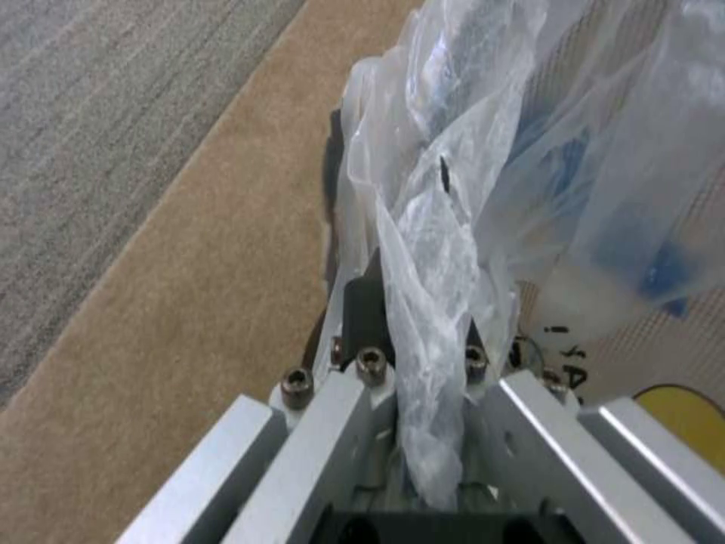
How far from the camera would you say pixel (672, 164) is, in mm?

Looks like 163 millimeters.

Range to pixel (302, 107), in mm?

I'd estimate 544 millimeters.

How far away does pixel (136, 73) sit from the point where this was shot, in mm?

Close to 530 millimeters.

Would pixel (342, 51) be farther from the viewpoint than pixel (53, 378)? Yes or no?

yes

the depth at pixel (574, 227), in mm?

It's roughly 198 millimeters from the lens.

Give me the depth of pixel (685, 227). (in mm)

Estimated at 171 millimeters.

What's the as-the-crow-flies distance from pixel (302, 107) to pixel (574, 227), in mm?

Approximately 434 millimeters.

